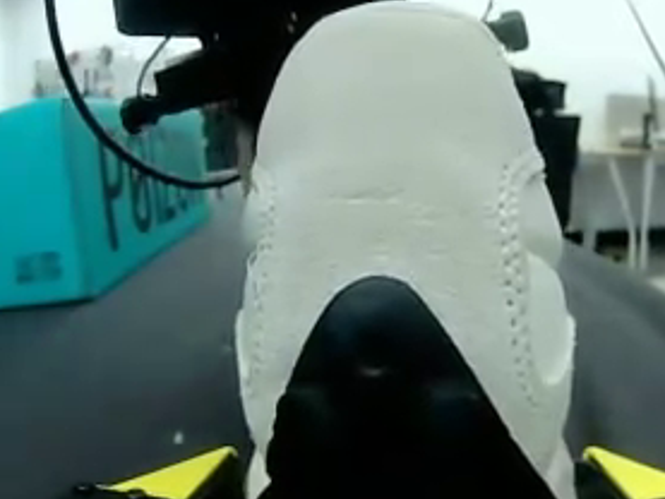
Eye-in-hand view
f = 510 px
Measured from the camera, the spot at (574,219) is 331.5 cm away.
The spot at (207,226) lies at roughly 66.7 cm from the camera.
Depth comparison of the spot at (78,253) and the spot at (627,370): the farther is the spot at (78,253).
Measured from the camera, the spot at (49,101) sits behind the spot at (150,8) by 19.3 cm.
